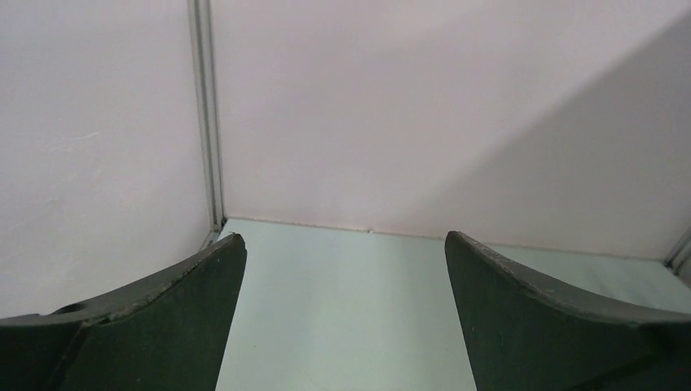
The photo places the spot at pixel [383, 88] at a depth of 0.720 m.
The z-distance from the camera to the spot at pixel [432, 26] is 0.662 m.
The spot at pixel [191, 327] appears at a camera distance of 0.099 m.
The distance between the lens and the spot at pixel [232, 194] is 0.843 m.
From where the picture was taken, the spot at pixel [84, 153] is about 0.401 m away.
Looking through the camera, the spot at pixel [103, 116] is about 0.428 m away.
